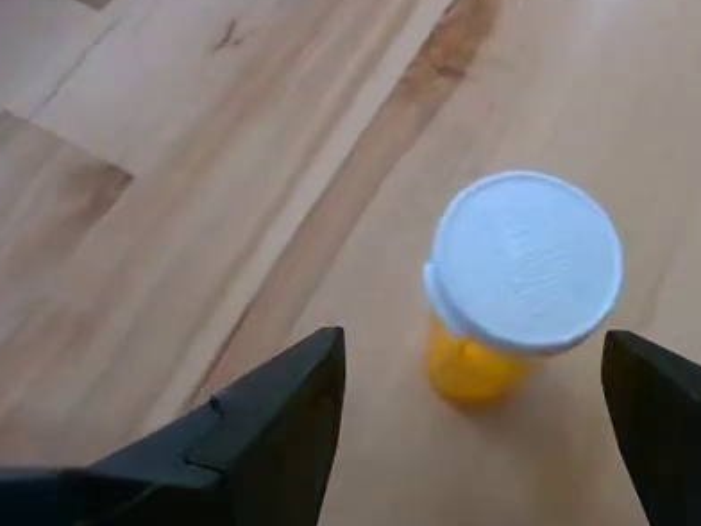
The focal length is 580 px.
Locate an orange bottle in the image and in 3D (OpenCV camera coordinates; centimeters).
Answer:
(510,294), at (2.1, 0.4, 7.3)

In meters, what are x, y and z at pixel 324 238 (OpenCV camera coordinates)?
(-0.006, -0.006, 0.149)

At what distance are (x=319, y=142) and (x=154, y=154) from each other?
0.142ft

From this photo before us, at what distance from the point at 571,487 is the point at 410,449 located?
0.04 m

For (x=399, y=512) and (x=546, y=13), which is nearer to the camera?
(x=399, y=512)

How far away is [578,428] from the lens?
0.13m

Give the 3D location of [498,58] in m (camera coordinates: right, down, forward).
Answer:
(0.044, -0.061, 0.168)

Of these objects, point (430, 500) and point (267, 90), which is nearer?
point (430, 500)

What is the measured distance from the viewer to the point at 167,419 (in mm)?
135

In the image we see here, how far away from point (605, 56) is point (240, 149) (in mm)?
112

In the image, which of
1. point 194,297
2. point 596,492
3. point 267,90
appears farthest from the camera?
point 267,90

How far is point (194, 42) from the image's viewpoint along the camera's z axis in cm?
17.5

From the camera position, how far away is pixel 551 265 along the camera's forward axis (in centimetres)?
7.3

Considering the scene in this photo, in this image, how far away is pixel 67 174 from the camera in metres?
0.16

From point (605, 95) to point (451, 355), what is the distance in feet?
0.33

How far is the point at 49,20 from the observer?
0.591 feet

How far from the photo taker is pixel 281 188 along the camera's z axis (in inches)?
6.11

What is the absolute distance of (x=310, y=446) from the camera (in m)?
0.08
